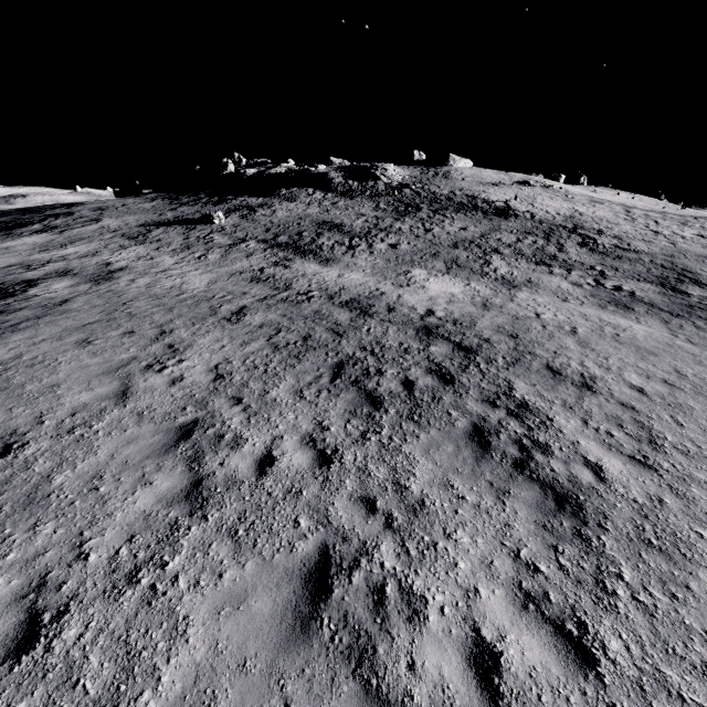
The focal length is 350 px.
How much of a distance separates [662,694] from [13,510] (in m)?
8.28

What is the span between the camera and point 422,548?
478 cm

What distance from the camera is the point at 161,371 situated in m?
9.28

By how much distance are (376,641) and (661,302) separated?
18.8 m

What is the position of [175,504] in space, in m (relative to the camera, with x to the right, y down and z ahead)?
(-2.71, 2.29, 5.38)

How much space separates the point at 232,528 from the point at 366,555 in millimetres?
1925

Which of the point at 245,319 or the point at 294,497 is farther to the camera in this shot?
the point at 245,319

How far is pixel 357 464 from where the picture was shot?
6.29 m

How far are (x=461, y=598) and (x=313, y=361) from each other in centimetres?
681

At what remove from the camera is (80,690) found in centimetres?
333

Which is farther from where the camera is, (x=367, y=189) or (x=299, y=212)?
(x=367, y=189)

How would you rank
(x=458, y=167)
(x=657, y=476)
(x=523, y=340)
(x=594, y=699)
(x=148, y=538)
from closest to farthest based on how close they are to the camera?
1. (x=594, y=699)
2. (x=148, y=538)
3. (x=657, y=476)
4. (x=523, y=340)
5. (x=458, y=167)

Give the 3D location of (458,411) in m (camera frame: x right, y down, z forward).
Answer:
(2.34, 1.29, 7.85)

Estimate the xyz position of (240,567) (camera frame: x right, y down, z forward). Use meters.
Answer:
(-1.44, 2.71, 4.48)

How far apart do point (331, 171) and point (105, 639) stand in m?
56.6

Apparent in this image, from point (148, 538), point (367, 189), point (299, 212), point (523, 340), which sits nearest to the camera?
point (148, 538)

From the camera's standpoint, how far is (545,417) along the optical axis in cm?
770

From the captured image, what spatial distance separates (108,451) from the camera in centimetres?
647

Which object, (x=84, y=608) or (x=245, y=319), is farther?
(x=245, y=319)

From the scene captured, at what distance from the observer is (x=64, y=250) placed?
83.3 feet

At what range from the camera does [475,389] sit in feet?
28.5

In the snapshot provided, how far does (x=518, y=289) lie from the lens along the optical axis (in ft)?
58.6

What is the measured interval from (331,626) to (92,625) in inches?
103
